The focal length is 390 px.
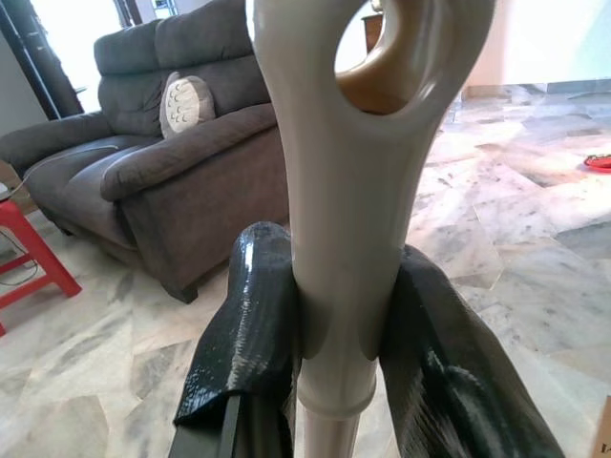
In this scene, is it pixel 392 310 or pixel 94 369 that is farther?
pixel 94 369

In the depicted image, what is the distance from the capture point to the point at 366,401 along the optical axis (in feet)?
0.346

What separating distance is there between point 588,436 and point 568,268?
53.6 centimetres

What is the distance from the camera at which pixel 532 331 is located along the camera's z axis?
982mm

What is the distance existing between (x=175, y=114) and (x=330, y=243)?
151.7cm

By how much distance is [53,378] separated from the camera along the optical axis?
3.835 ft

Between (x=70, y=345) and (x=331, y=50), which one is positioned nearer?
(x=331, y=50)

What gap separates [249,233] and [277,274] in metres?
0.022

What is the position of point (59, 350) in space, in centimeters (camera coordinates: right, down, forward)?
(-82.4, 41.2, 127.5)

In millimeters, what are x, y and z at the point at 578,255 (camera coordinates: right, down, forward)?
(842, 90, 1197)

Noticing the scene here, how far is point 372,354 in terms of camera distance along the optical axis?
0.286 ft

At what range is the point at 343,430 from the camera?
4.43 inches

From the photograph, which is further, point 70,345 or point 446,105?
point 70,345

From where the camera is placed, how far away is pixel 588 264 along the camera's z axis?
1152 mm

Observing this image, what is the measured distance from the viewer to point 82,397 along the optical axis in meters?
1.080

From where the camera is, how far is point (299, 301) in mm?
76

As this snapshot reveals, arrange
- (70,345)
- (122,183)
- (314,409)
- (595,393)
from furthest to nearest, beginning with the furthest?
(70,345)
(122,183)
(595,393)
(314,409)

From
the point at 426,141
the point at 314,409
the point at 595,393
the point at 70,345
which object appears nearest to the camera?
the point at 426,141

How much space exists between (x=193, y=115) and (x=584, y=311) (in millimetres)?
1364

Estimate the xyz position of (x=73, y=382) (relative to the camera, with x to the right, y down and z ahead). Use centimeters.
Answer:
(-69.2, 46.1, 113.7)

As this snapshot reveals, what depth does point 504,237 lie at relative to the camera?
1.348 meters

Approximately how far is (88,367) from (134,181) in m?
0.605

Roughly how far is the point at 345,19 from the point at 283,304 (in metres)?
0.048
